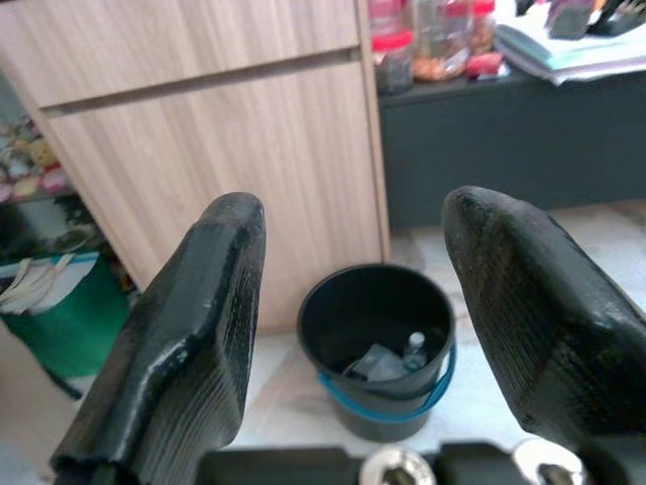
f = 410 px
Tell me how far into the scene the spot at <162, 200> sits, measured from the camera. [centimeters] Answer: From the viewpoint of this photo, the spot at <162, 200> is 83.5 cm away.
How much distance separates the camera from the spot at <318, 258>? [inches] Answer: The camera sees the spot at <318, 258> at a depth of 36.5 in.
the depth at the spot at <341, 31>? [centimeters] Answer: From the lens, the spot at <341, 31> is about 64.1 cm away.
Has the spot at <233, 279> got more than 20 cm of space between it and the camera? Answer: No.
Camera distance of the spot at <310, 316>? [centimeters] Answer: In camera coordinates, the spot at <310, 316> has a depth of 85.0 cm.
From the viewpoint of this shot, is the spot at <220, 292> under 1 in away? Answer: No.
